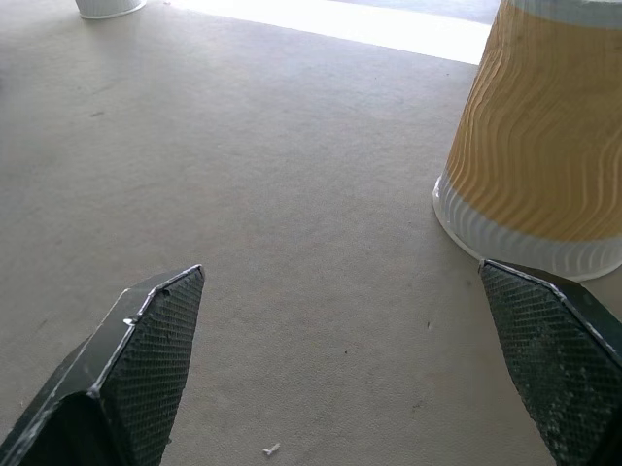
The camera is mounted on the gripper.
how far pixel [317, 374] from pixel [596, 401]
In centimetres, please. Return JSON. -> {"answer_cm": 8.7}
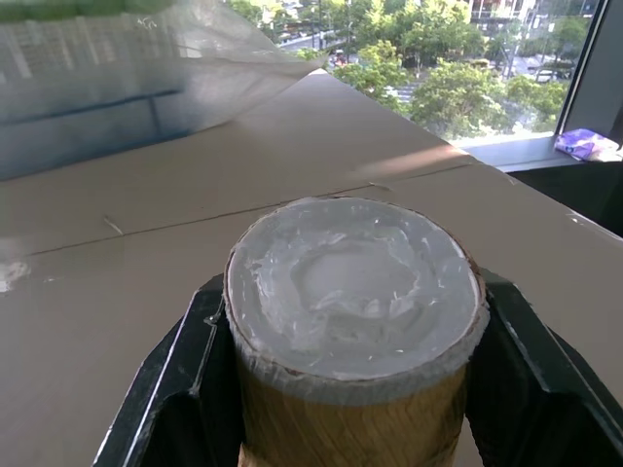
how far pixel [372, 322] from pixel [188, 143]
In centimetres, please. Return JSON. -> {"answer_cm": 31.4}
